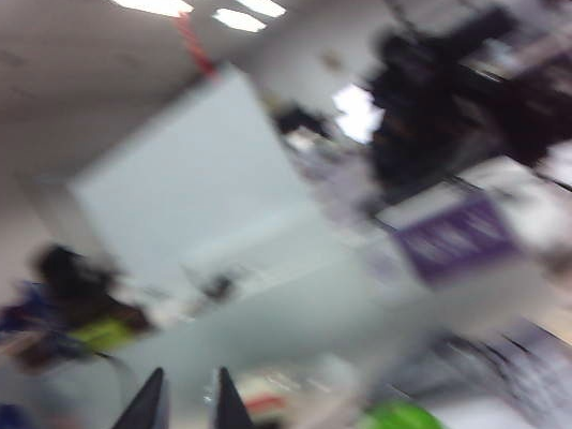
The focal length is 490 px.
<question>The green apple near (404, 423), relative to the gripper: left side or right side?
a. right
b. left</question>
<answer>a</answer>
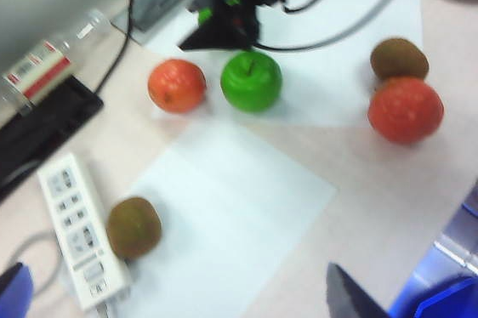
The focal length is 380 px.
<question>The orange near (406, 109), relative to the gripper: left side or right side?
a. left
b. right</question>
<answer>b</answer>
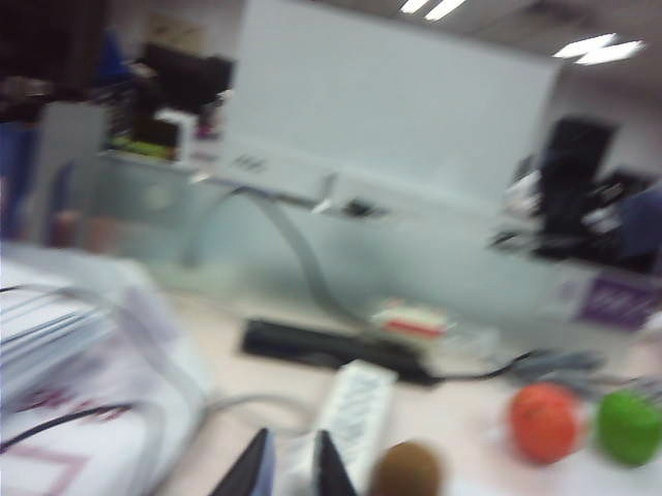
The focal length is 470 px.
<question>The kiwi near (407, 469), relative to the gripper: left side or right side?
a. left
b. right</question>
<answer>b</answer>
